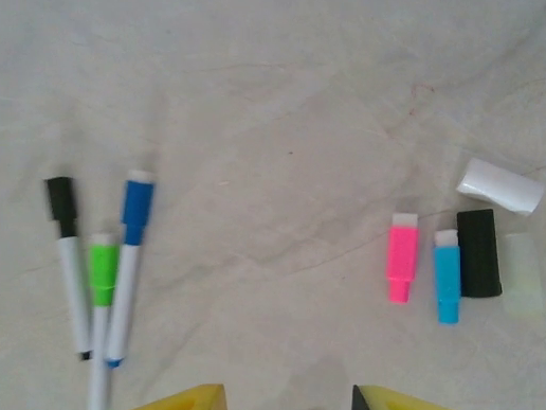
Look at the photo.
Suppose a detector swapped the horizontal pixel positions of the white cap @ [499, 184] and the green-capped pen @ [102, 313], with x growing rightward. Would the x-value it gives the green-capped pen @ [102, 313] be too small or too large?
too large

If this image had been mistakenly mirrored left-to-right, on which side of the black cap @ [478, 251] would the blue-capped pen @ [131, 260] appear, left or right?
right

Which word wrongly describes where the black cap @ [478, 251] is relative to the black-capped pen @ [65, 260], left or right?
left

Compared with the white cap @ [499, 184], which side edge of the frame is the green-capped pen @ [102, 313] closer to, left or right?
left

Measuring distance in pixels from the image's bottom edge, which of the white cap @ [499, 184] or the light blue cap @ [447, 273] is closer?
the light blue cap

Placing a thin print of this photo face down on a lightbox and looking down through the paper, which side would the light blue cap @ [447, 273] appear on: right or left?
left

